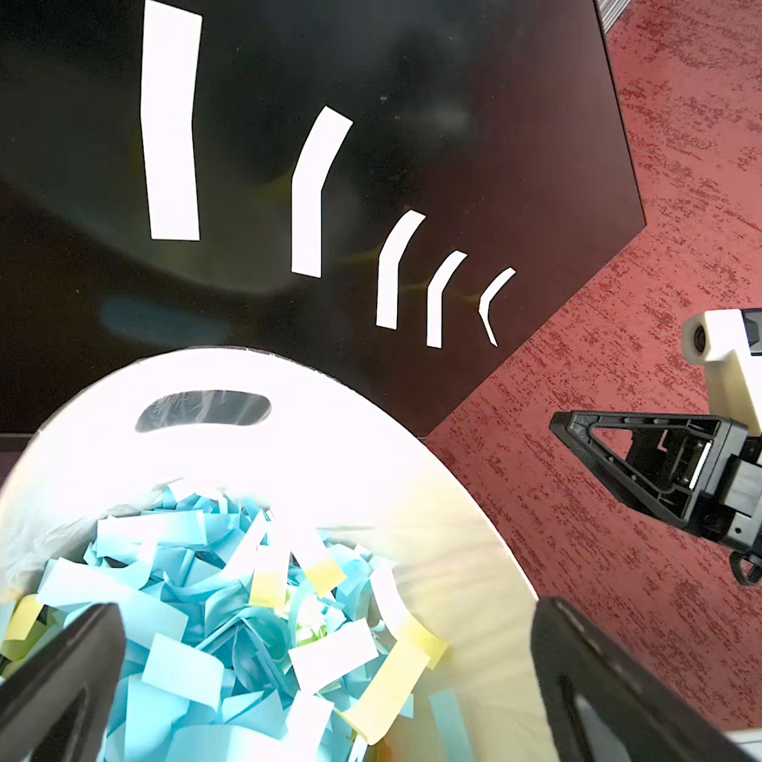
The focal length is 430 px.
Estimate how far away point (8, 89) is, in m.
0.140
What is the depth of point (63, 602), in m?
0.204
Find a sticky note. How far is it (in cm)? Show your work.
Position in the image: (181, 670)
Opposite edges: (149, 657), (221, 683)
Size in the image = √((221 − 149)² + (683 − 657)²) = 77 px
Physical size ≈ 3.3 cm
Depth = focal length × physical size / size in the image = 430 × 3.3 / 77 = 18.4 cm
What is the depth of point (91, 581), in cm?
21.2
